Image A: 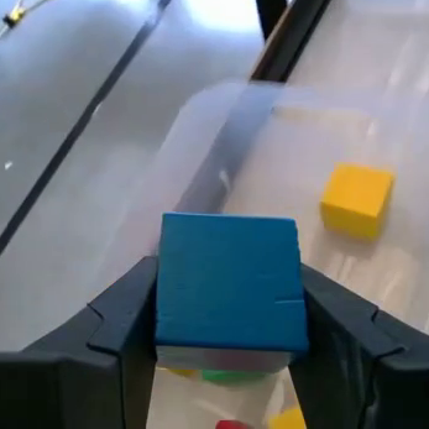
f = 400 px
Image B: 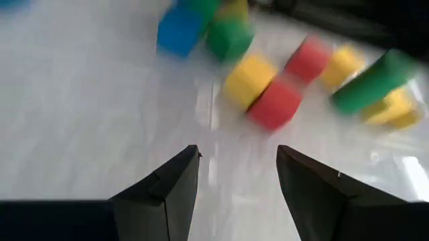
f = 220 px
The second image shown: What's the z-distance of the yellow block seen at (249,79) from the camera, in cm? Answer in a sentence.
The depth is 17.2 cm.
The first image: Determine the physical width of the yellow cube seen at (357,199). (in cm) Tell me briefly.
About 3.0 cm.
